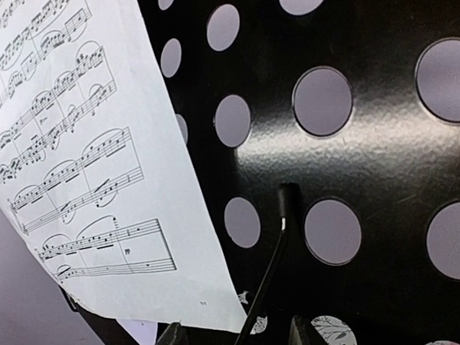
[request] After a 10 cm push forward along its pointing axis, is the end effector still shy of the page located at (84, 162)? (Y/N)
[reply] N
[request] Relative to where the hand is now, is the page located at (84, 162) left or right?
[reply] left
[request] I'm the arm. In my wrist camera, how far is the page located at (84, 162) above or below where I'm pointing in centimetres?
[reply] up: 3.2 cm
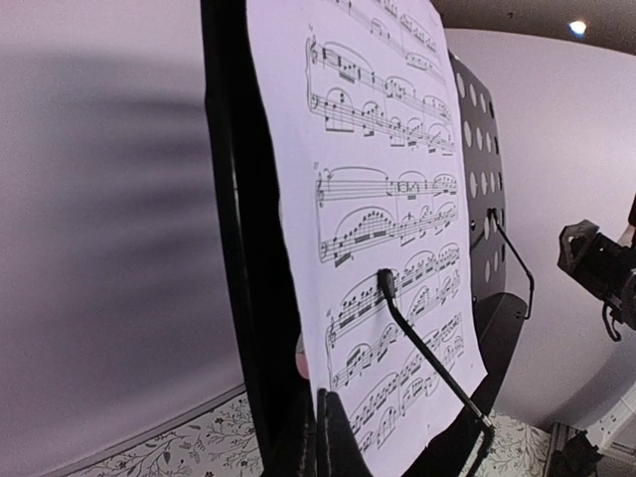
[request] After a 4 cm push forward along its pointing axis, is the end effector still shy of the sheet music? (Y/N)
[reply] Y
[request] Relative to where the hand is now, is the sheet music left or right?
[reply] right
[request] I'm the arm. In my wrist camera, how far is the sheet music above or below where I'm pointing in centimetres?
[reply] up: 8.8 cm
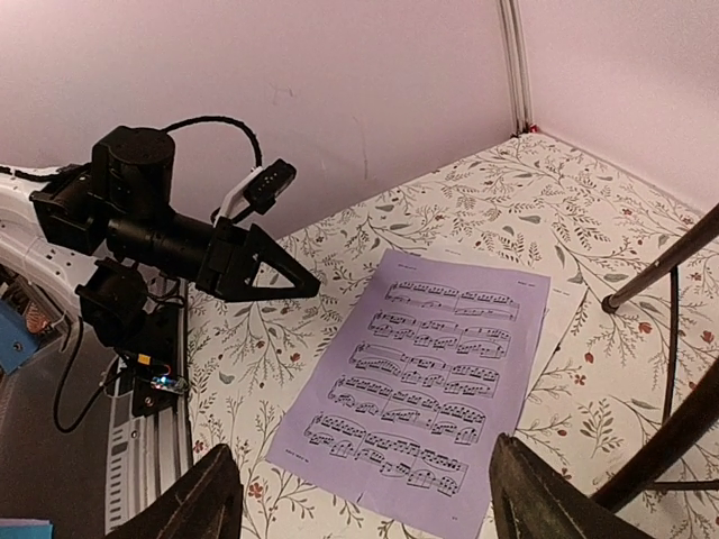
[request] After a 40 cm push forward along its pointing axis, is the end effector still shy of the sheet music located at (400, 412)? (Y/N)
[reply] N
[request] Relative to where the hand is now, is the sheet music located at (400, 412) left or right?
[reply] right
